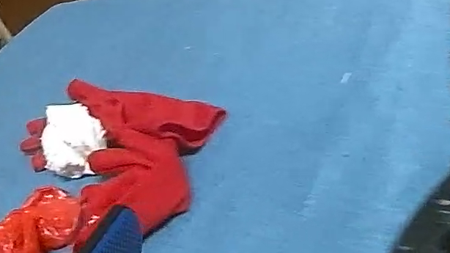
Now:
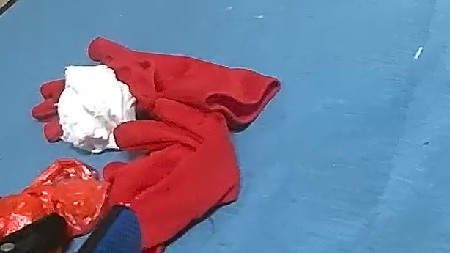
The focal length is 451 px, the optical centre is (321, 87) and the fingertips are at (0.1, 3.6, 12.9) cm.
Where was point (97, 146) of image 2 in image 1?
[75, 172]
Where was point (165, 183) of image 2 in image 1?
[127, 198]
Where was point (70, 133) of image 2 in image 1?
[53, 162]
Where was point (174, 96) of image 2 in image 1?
[136, 126]
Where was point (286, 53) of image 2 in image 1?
[234, 83]
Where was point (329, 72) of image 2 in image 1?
[268, 98]
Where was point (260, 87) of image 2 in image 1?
[208, 116]
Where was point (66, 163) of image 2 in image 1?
[46, 189]
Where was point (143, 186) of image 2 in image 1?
[111, 201]
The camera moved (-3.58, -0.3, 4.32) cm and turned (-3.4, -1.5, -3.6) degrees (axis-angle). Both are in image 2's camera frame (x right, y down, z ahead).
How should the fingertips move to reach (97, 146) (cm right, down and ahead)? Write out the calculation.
Match in image 1: (75, 172)
Lens distortion: too large to triangulate
Depth ≈ 25.7 cm
Right of the camera ≈ -14.2 cm
Down from the camera ≈ 3.7 cm
Offset = (right, down, depth) - fingertips = (-14.2, 3.7, 25.7) - (0.1, 3.6, 12.9) = (-14.3, 0.1, 12.8) cm
Would the fingertips close on that exact spot? no
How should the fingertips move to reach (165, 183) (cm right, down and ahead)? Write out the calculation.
Match in image 1: (127, 198)
Lens distortion: too large to triangulate
Depth ≈ 20.4 cm
Right of the camera ≈ -7.5 cm
Down from the camera ≈ 4.6 cm
Offset = (right, down, depth) - fingertips = (-7.5, 4.6, 20.4) - (0.1, 3.6, 12.9) = (-7.6, 1.0, 7.5) cm
Would the fingertips close on that exact spot? no
